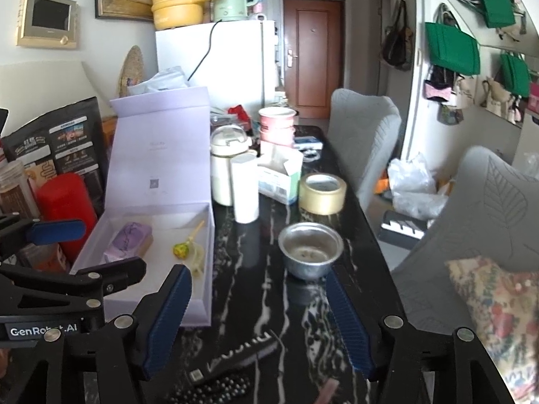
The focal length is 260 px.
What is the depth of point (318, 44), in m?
3.304
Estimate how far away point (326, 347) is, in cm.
29.3
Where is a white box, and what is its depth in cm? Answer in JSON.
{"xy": [279, 163], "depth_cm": 56.8}
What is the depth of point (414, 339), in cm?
6.8
